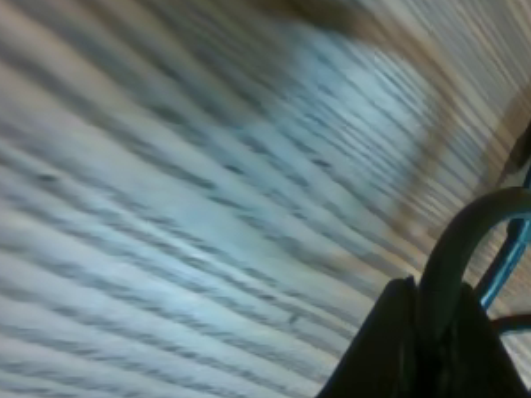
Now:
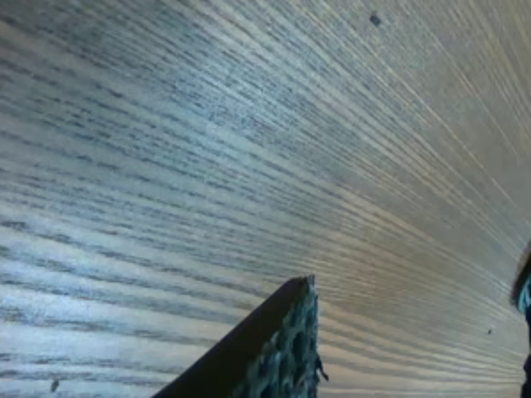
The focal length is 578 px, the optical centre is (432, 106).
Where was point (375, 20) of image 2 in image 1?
out of view
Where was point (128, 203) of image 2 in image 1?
[401, 166]
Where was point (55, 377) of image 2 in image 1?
[294, 313]
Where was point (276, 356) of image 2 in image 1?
on the gripper
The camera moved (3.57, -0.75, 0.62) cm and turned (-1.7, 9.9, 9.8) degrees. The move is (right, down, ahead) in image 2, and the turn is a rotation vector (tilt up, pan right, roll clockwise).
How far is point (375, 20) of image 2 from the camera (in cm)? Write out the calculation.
In image 1: out of view, so can't triangulate
Depth ~ 14.0 cm
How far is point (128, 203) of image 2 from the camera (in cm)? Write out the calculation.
In image 1: (401, 166)
Lens distortion: small
Without the rotation = (401, 166) rotated by (1.7, -9.9, -9.8) degrees = (309, 163)
Parallax in x = 309 - 128 = 181 px
Pixels from centre = 309 - 432 = -123 px
Depth = (focal length * move right - pixels from centre * move ahead) / parallax = (578 * 3.57 - (-123) * 0.62) / 181 = (2063.46 - (-76.26)) / 181 = 2139.72 / 181 = 11.8 cm
